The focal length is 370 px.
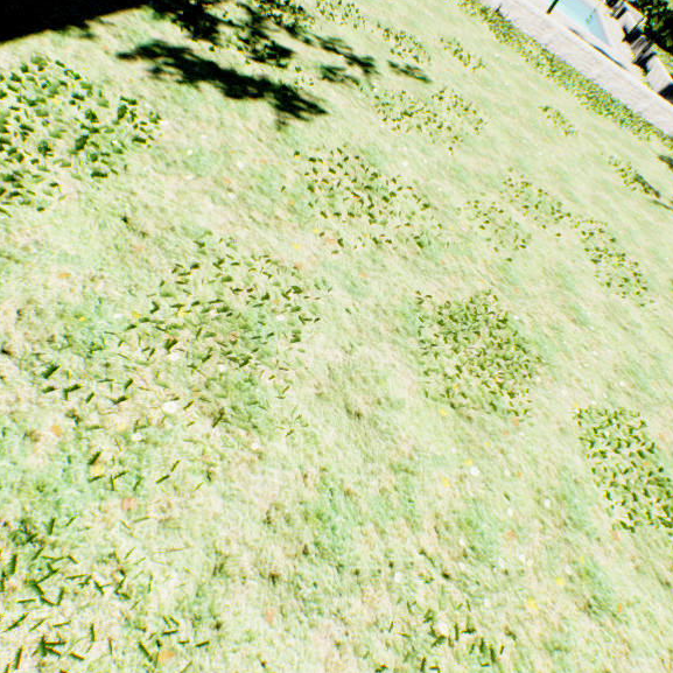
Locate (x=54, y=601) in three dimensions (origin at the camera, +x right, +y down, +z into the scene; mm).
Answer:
(-1723, 1622, 2378)

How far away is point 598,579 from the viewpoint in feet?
12.4

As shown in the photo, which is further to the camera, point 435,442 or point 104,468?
point 435,442

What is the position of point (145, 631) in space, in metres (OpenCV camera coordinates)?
(-1.21, 1.88, 2.45)

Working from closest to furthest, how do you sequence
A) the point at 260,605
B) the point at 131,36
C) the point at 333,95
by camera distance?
the point at 260,605 → the point at 131,36 → the point at 333,95

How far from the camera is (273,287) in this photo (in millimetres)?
4131

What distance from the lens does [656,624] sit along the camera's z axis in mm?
3748

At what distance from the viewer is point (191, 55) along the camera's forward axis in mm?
5736

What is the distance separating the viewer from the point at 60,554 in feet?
8.17

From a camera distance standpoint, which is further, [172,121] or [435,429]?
[172,121]

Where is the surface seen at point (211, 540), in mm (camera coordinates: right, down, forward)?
(-912, 1503, 2804)

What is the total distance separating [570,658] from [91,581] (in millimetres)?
3974

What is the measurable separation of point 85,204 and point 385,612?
462 cm

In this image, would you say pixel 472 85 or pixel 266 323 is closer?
pixel 266 323

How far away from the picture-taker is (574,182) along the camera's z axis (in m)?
8.97

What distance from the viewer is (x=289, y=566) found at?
2894mm

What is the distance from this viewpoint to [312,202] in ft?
16.1

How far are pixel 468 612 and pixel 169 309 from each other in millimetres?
3779

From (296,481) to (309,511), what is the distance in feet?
0.86

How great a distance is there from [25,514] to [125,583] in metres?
0.79

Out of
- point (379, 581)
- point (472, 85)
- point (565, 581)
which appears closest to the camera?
point (379, 581)

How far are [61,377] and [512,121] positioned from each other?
11037mm

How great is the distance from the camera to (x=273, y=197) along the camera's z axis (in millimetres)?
4838
